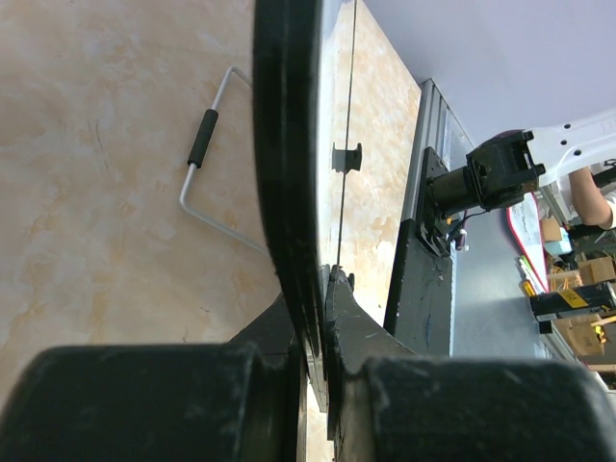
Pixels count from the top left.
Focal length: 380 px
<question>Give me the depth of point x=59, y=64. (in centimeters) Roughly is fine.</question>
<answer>The camera is 22 cm from point x=59, y=64.</answer>
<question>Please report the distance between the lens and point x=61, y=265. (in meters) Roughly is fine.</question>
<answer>Maybe 0.20 m.</answer>
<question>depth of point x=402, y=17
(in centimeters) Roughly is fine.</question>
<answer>The depth is 68 cm.</answer>
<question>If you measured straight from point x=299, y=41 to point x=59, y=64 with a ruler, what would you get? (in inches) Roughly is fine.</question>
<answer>Close to 10 in.</answer>
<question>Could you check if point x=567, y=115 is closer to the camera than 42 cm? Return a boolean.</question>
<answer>False</answer>
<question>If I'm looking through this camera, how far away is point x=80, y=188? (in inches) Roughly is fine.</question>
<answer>Looks like 8 in.</answer>
